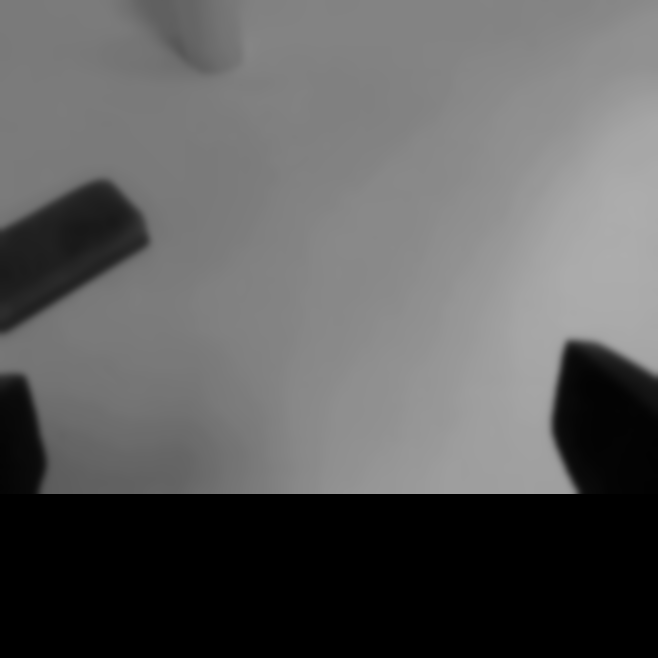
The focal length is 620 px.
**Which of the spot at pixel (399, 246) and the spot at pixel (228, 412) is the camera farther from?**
the spot at pixel (399, 246)

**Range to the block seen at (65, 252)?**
approx. 25.7cm

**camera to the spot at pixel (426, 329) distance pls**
approx. 26.1cm

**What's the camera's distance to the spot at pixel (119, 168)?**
approx. 28.0cm

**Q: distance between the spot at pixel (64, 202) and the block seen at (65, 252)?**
approx. 2.5cm

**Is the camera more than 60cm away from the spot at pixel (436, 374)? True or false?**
false

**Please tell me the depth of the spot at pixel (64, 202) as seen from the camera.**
approx. 26.9cm

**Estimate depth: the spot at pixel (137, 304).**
approx. 25.7cm

